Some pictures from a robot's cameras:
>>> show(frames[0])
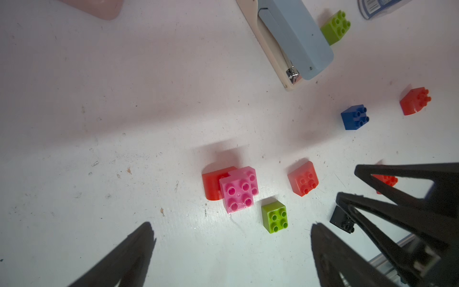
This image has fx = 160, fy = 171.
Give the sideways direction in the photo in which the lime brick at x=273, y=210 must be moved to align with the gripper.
Left

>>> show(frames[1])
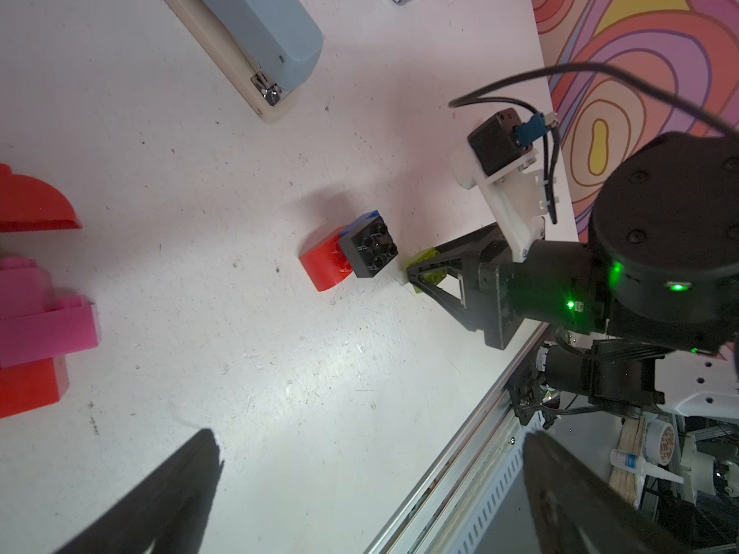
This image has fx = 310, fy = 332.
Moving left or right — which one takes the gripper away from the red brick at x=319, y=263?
Right

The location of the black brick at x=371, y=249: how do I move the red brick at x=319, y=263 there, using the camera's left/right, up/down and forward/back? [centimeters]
4.0 centimetres right / 0.9 centimetres up / 2.0 centimetres back

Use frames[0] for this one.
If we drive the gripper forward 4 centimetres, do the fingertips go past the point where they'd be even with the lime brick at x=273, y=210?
No

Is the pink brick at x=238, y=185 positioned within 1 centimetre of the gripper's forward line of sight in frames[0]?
No

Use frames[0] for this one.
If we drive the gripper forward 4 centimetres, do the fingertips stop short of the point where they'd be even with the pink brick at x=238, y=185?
Yes

